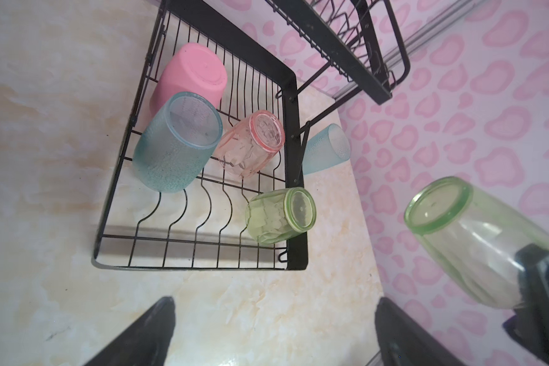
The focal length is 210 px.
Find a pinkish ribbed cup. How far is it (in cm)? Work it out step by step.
Pixel: (251, 144)
Opposite edges: (225, 168), (278, 118)
Span in pixels = sqrt((278 - 225)^2 + (168 - 118)^2) = 73 px
True span ≈ 11.1 cm
Depth = focal length * true span / span in pixels = 210 * 11.1 / 73 = 31.9 cm
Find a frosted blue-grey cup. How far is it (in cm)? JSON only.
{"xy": [177, 144], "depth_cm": 20.0}
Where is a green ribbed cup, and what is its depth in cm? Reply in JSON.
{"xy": [281, 216], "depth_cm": 30.0}
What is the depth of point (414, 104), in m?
0.620
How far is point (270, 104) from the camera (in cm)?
50.3
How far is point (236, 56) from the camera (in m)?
0.450
